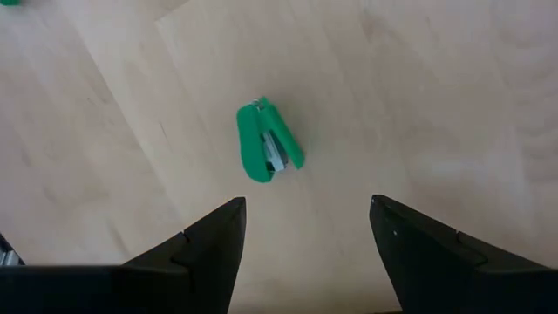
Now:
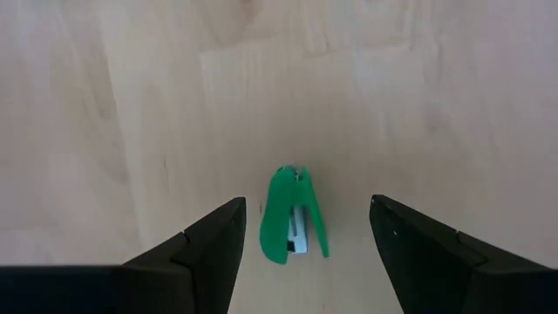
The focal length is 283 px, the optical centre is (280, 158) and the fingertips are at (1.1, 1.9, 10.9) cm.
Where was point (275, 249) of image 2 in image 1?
[258, 171]
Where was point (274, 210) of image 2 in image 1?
[247, 141]
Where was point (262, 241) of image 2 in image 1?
[245, 166]
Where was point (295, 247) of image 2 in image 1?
[273, 166]
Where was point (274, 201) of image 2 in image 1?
[244, 134]
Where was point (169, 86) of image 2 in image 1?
[142, 58]
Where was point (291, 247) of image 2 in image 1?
[271, 167]
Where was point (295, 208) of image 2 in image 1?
[264, 135]
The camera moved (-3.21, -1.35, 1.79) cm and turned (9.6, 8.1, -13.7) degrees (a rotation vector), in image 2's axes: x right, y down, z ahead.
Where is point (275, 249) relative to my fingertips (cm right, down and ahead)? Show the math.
Match in image 1: (258, 171)
Lens distortion: small
Corrected for the turn = (258, 171) rotated by (-9.6, -8.1, 13.7) degrees = (208, 209)
Parallax in x = 208 - 275 = -67 px
Pixels from centre = 208 - 280 = -72 px
Depth = (focal length · move right - pixels from centre · move ahead) / parallax = (283 · (-3.21) - (-72) · 1.79) / (-67) = (-908.43 - (-128.88)) / (-67) = -779.55 / (-67) = 11.6 cm
Right of the camera = (x - centre x) · depth / focal length = (275 - 280) · 11.6 / 283 = -0.2 cm
Down from the camera = (y - centre y) · depth / focal length = (249 - 158) · 11.6 / 283 = 3.7 cm
Offset = (right, down, depth) - fingertips = (-0.2, 3.7, 11.6) - (1.1, 1.9, 10.9) = (-1.3, 1.8, 0.7) cm
Between the fingers? no
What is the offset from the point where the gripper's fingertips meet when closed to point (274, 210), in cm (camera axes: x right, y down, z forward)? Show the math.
Match in image 1: (247, 141)
Lens distortion: small
Corrected for the turn = (247, 141) rotated by (-9.6, -8.1, 13.7) degrees = (205, 176)
Parallax in x = 205 - 274 = -69 px
Pixels from centre = 205 - 280 = -75 px
Depth = (focal length · move right - pixels from centre · move ahead) / parallax = (283 · (-3.21) - (-75) · 1.79) / (-69) = (-908.43 - (-134.25)) / (-69) = -774.18 / (-69) = 11.2 cm
Right of the camera = (x - centre x) · depth / focal length = (274 - 280) · 11.2 / 283 = -0.2 cm
Down from the camera = (y - centre y) · depth / focal length = (210 - 158) · 11.2 / 283 = 2.1 cm
Offset = (right, down, depth) - fingertips = (-0.2, 2.1, 11.2) - (1.1, 1.9, 10.9) = (-1.3, 0.2, 0.3) cm
Between the fingers? yes
